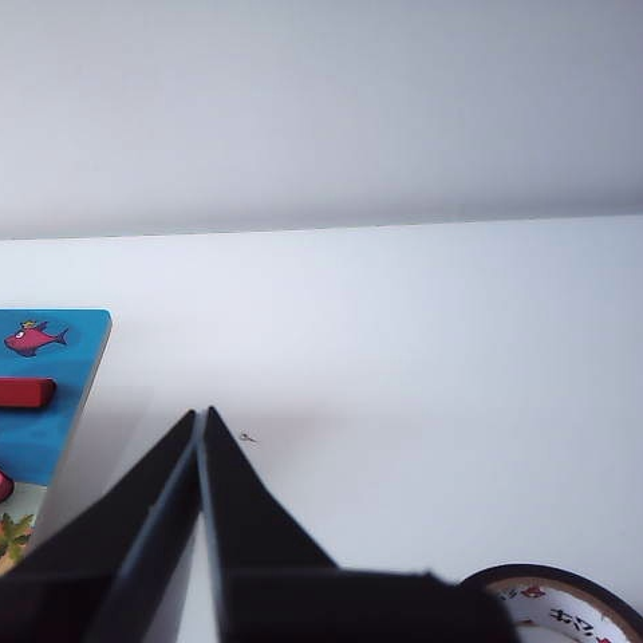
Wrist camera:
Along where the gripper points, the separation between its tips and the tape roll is 0.02 m.
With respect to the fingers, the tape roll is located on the right.
